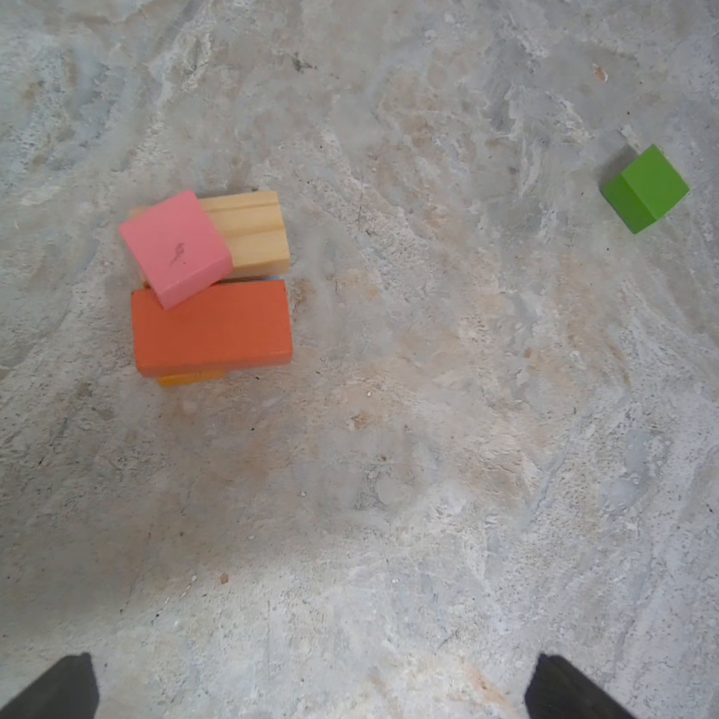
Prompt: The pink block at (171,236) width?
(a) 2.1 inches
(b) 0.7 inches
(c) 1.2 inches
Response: (c)

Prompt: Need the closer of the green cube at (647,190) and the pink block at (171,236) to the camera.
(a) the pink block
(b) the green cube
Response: (a)

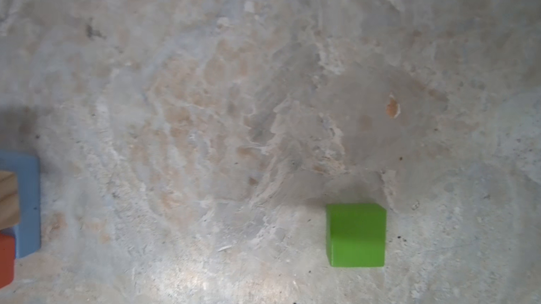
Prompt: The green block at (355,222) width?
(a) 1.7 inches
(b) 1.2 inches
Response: (b)

